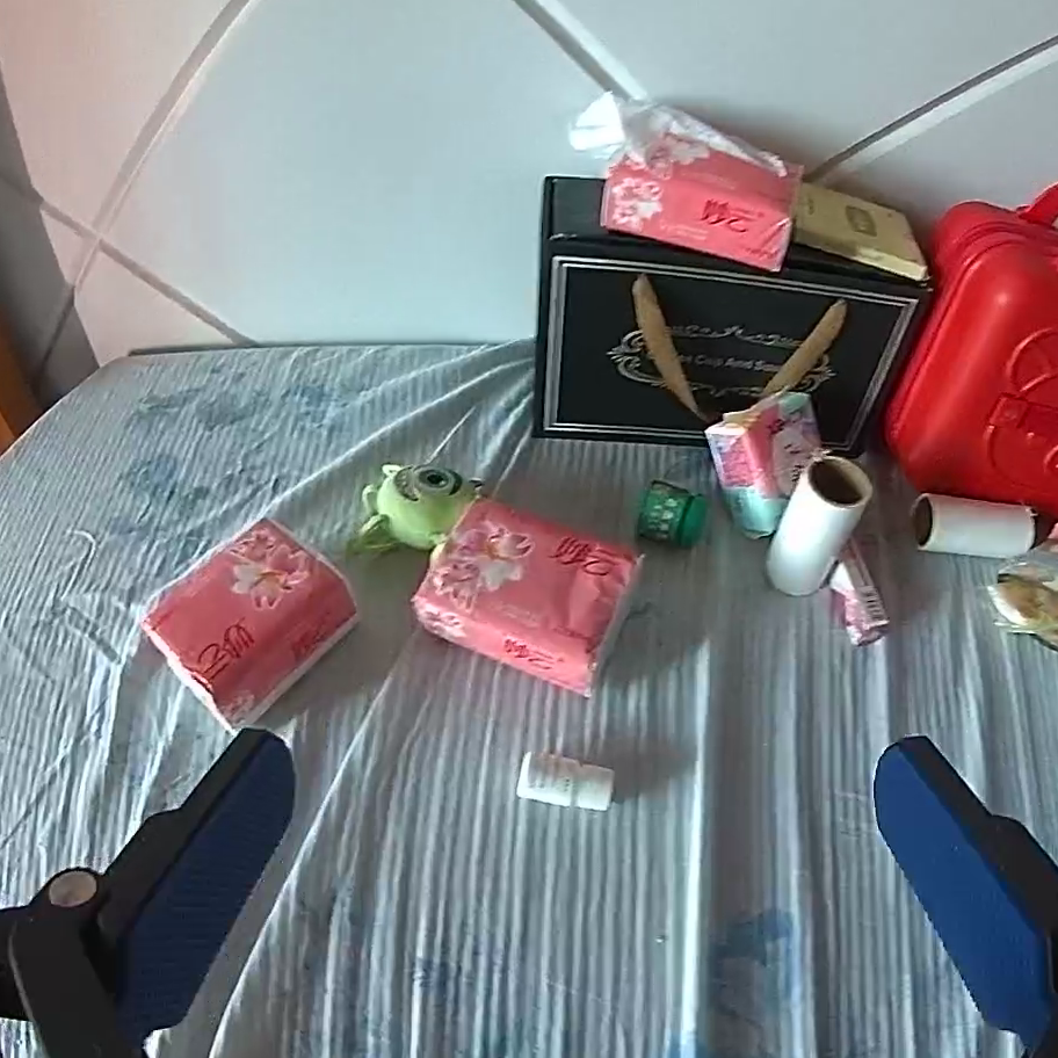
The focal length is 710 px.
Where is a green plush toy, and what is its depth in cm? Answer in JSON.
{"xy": [415, 506], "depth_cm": 45.6}
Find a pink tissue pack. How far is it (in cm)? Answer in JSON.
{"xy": [519, 589], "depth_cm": 41.9}
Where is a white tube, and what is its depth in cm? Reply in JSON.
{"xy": [834, 490], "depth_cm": 44.7}
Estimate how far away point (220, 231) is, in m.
0.538
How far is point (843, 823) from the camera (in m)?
0.392
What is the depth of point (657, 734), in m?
0.424
